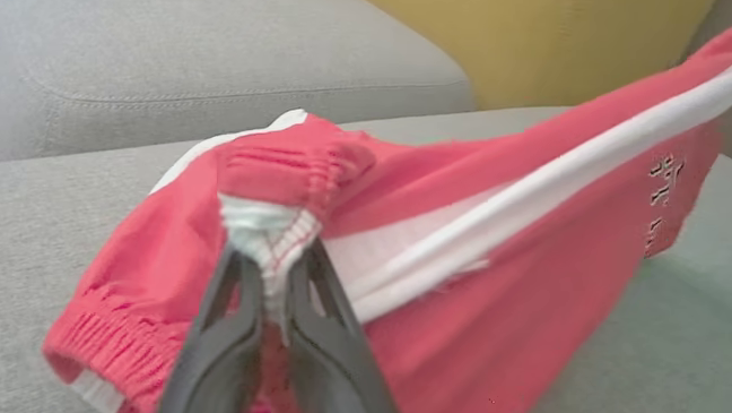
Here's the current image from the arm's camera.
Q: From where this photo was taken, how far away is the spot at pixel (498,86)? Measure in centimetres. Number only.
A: 77.0
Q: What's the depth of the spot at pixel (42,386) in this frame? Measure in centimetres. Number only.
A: 17.5
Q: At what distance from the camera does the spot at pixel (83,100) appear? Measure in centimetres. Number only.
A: 44.9
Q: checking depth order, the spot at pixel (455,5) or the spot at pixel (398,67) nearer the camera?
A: spot at pixel (398,67)
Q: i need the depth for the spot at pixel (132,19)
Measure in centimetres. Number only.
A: 54.2
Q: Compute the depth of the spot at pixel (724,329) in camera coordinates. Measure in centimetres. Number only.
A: 31.8
